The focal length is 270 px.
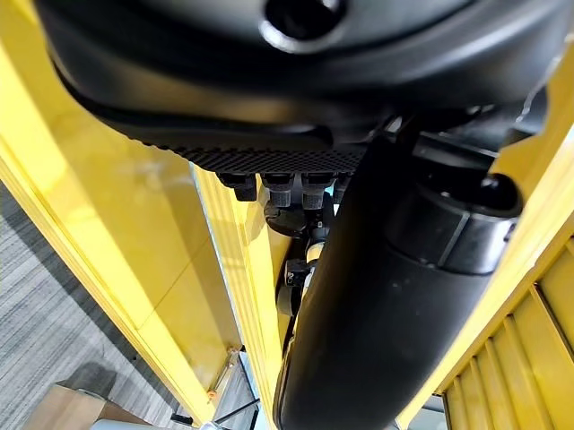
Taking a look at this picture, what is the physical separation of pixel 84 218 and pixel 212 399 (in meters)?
0.954

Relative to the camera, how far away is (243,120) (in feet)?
0.224

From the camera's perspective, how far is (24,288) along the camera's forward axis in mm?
625

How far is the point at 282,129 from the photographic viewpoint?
0.068 metres

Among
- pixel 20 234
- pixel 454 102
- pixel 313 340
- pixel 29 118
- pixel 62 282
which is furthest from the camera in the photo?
pixel 62 282

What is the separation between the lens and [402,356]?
8.1 cm

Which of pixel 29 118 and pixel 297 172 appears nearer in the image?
pixel 297 172

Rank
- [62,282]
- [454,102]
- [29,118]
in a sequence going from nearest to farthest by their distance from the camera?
1. [454,102]
2. [29,118]
3. [62,282]

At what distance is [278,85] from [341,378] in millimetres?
88

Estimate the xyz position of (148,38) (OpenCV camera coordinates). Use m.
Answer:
(-0.031, -0.038, 0.055)

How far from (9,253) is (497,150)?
86.9 centimetres

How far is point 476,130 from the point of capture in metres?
0.062

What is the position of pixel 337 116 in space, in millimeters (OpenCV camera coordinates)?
(9, -26, 66)

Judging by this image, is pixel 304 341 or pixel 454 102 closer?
pixel 454 102

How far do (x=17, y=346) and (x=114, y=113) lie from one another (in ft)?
2.889

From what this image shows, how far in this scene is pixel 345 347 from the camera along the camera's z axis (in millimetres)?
83

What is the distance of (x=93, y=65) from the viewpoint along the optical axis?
0.061 m

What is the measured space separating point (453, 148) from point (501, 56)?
0.063ft

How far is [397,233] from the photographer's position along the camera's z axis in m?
0.069

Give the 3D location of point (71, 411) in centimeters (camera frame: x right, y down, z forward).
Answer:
(-54.4, 44.5, 63.3)

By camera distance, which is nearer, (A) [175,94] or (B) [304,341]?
(A) [175,94]

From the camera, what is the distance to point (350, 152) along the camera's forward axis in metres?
0.079

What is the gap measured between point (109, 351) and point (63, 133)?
66.8 centimetres
